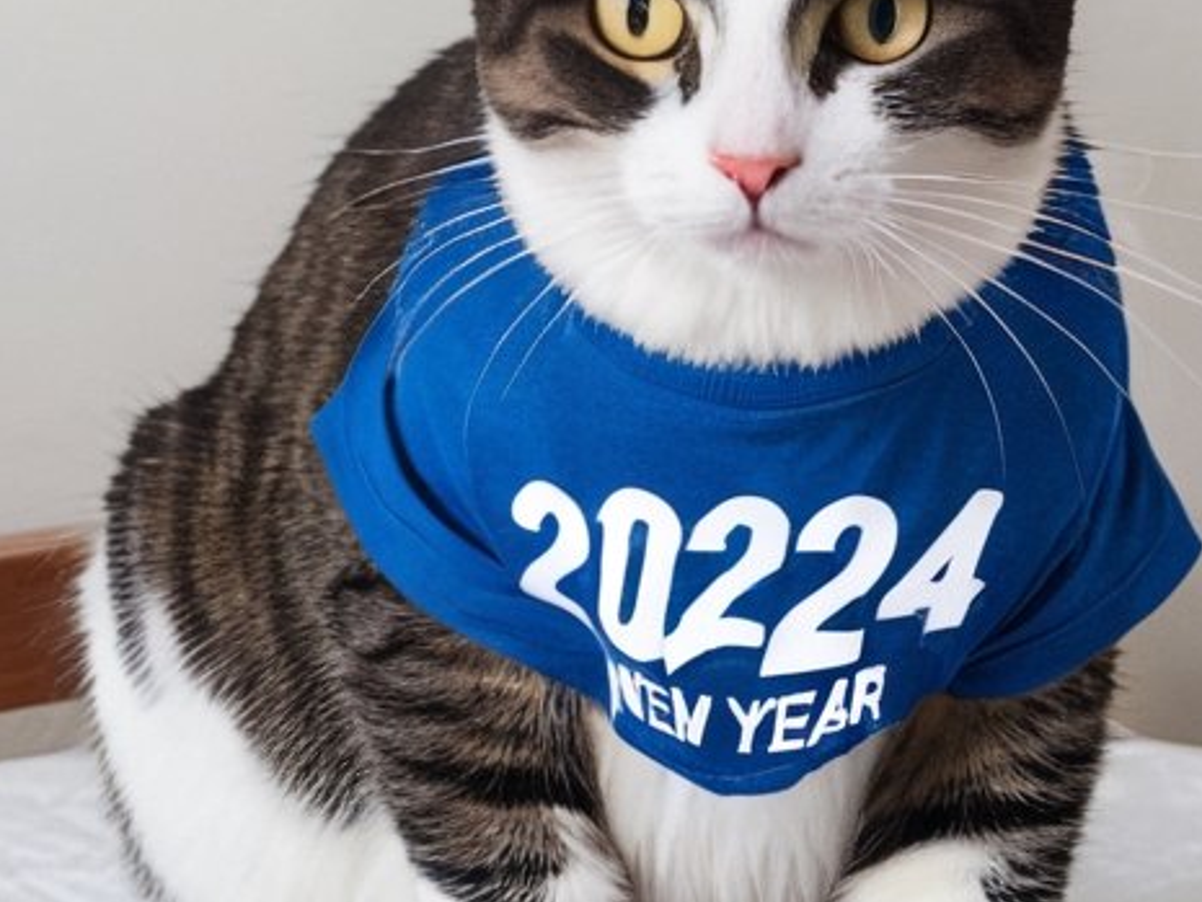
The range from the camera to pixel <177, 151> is 1.683 metres.
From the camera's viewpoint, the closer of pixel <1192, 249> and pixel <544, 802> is pixel <544, 802>.
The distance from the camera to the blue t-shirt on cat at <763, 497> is 1.123 metres.
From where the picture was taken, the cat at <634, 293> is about 1.135 metres away.
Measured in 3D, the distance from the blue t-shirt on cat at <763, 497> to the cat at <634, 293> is 0.054 metres.
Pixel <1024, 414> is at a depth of 1.156 metres.
